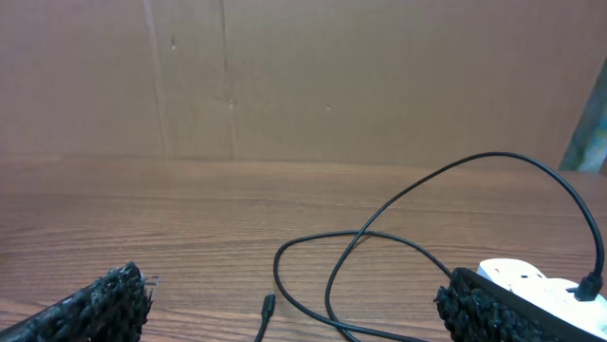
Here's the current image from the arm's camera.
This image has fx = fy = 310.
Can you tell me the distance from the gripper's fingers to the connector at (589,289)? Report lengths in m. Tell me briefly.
The connector at (589,289) sits 0.290m from the gripper's fingertips.
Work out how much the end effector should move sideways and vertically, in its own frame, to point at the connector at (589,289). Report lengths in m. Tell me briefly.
It's 0.235m right and 0.122m down.
